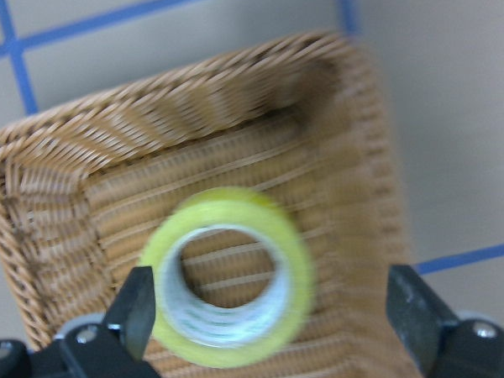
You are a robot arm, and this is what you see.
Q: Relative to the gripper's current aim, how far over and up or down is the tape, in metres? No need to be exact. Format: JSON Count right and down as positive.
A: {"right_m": -0.03, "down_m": 0.08}
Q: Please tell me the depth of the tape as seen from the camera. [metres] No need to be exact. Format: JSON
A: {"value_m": 0.26}
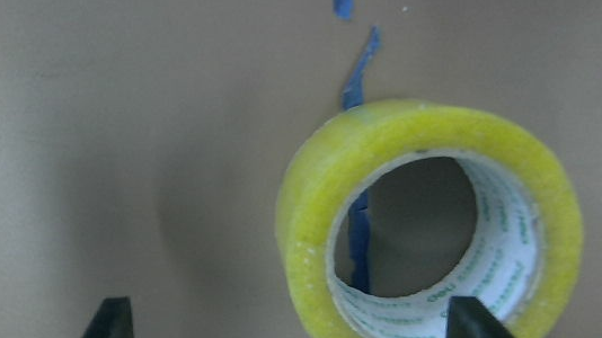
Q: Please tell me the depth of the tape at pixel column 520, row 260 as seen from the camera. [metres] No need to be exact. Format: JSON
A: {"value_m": 0.21}
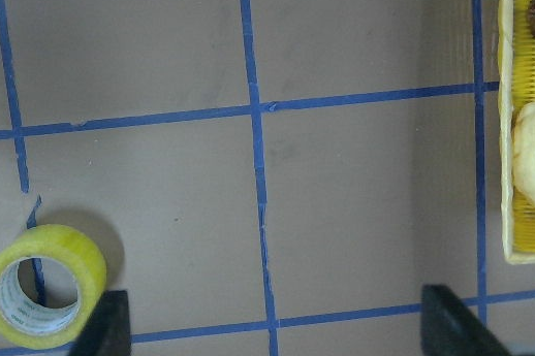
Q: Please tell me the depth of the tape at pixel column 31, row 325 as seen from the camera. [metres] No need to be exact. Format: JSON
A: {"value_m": 0.48}
